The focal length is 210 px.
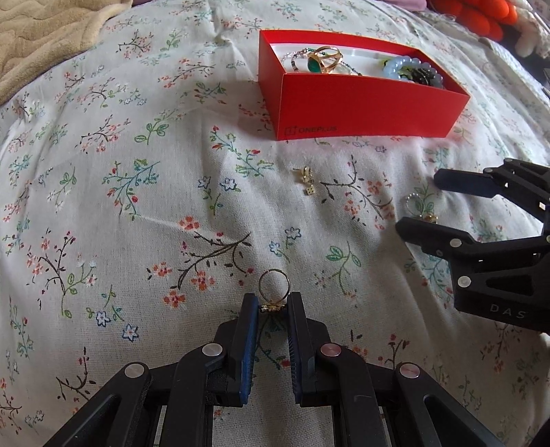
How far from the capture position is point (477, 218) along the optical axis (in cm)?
16.1

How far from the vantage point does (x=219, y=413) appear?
0.096 meters

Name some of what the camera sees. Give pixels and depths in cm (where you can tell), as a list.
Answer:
- pale blue bead bracelet [402, 67]
- red box [361, 102]: 16.0 cm
- gold green-stone ring [325, 60]
- small gold earring [305, 179]: 16.4 cm
- thin gold ring [274, 287]

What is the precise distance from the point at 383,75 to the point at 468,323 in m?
0.213

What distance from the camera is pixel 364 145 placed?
0.183m

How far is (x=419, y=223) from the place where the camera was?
0.461ft

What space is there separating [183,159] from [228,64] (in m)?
0.144

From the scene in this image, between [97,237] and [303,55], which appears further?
[303,55]

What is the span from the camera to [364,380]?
6.2 cm

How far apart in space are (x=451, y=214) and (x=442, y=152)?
6.9 centimetres

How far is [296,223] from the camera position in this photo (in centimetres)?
15.1

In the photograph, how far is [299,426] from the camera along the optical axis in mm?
94

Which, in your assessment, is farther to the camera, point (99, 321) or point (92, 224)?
point (92, 224)

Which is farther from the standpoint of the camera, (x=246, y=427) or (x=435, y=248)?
(x=435, y=248)

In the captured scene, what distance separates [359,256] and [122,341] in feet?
0.473

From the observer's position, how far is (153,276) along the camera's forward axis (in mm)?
126

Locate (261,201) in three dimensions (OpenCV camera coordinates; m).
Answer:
(-0.009, -0.018, 0.152)

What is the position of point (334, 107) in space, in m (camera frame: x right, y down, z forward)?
(0.042, -0.088, 0.161)
